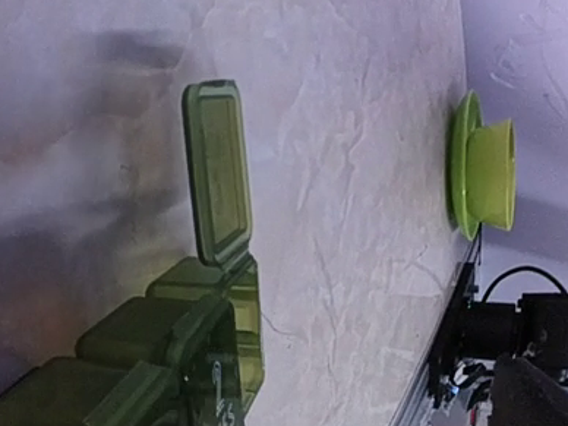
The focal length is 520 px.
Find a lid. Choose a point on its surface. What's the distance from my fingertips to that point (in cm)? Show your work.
Where the fingertips would meet: at (277, 397), depth ≈ 9.4 cm
Lid: at (218, 177), depth ≈ 10.8 cm
Forward = object depth − fingertip depth = 10.8 − 9.4 = 1.4 cm
Right of the fingertips ≈ -1.2 cm
Down from the fingertips ≈ -4.3 cm
Straight-line distance = √(forward² + right² + down²) = √(1.4² + (-1.2)² + (-4.3)²) = 4.7 cm
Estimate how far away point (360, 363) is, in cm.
26.2
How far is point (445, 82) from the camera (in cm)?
45.3
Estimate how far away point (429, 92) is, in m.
0.395
